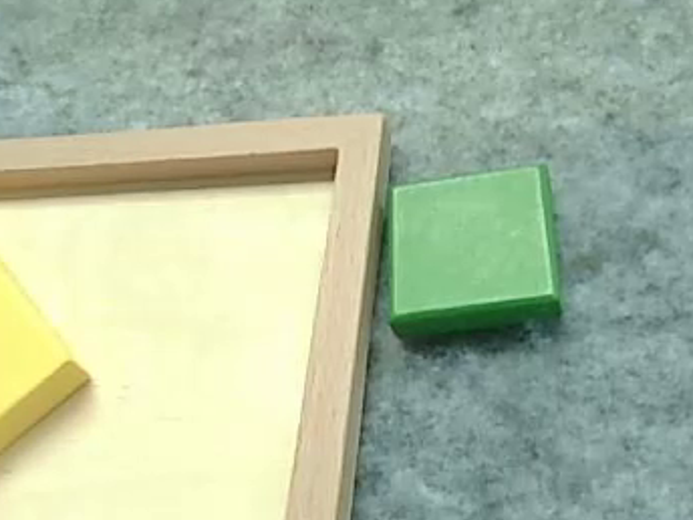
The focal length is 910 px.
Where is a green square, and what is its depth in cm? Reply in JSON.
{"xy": [472, 238], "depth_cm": 18.8}
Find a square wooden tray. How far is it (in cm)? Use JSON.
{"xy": [200, 258], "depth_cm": 20.8}
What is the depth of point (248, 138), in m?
0.211
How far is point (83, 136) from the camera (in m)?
0.221
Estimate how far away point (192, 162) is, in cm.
21.2
